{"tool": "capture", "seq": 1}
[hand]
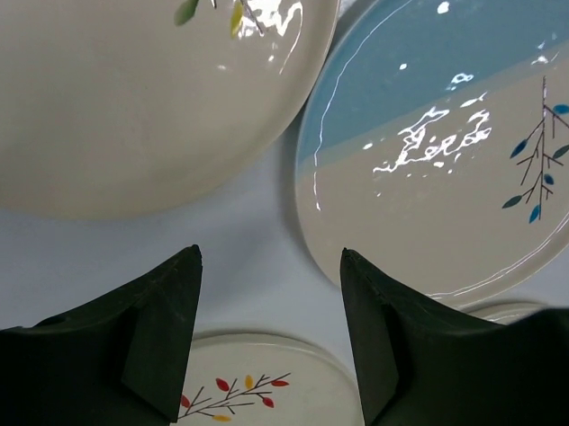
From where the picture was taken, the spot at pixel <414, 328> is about 6.5 centimetres away.
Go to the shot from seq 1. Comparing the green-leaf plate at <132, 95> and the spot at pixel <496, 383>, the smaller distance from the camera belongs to the spot at pixel <496, 383>.
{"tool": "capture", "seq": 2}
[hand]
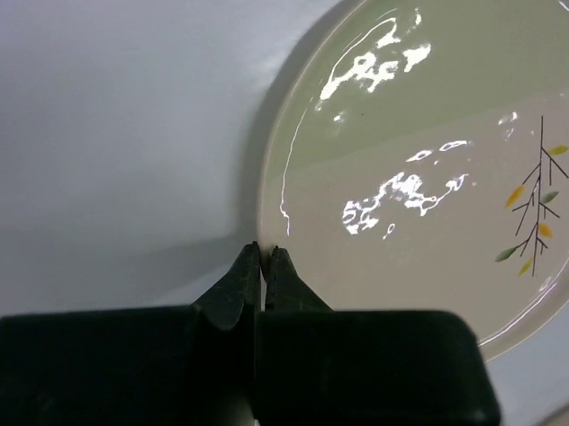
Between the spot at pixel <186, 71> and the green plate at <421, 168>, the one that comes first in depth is the spot at pixel <186, 71>.
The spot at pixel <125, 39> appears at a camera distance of 12.0 centimetres.
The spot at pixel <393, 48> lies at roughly 13.9 centimetres from the camera.
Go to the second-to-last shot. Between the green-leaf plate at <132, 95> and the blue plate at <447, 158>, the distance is 16.6 centimetres.
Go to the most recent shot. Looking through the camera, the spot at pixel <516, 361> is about 23.1 centimetres away.
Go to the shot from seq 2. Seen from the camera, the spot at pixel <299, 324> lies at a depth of 3.4 centimetres.
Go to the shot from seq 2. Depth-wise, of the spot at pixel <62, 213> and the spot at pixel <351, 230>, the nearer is the spot at pixel <62, 213>.
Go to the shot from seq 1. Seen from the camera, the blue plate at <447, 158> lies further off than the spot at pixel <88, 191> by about 2.9 centimetres.
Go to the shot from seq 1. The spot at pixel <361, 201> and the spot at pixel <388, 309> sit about 12.1 centimetres from each other.
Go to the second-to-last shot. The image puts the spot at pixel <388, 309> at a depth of 8.2 centimetres.
